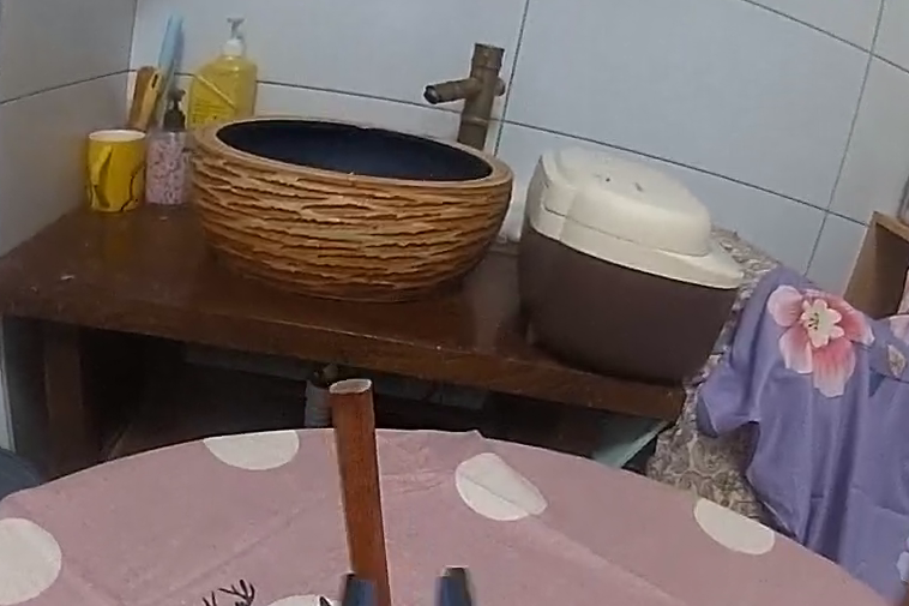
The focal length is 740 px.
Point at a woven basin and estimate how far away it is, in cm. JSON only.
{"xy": [333, 209], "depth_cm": 69.8}
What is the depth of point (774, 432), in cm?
72.4
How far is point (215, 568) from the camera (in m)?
0.41
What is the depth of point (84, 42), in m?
0.84
